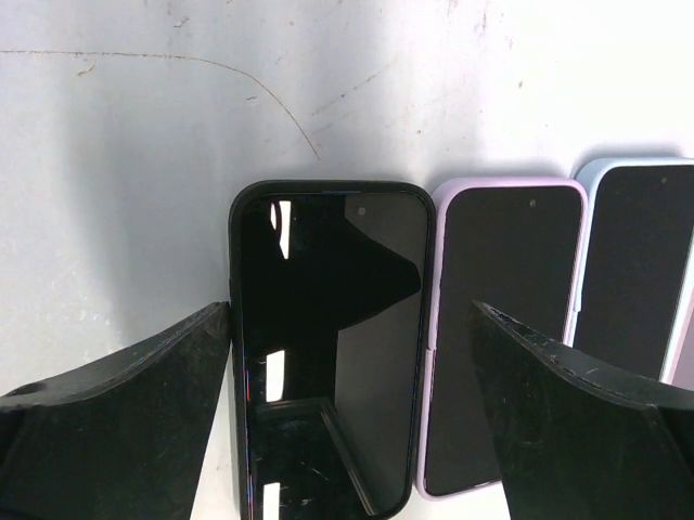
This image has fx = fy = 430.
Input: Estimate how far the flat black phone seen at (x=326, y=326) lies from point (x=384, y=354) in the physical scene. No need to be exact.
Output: The distance is about 3 cm.
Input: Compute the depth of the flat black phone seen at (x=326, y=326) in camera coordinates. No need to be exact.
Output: Somewhere near 16 cm.
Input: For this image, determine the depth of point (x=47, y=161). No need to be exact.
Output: Around 13 cm.
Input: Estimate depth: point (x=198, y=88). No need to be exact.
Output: It's 14 cm away.
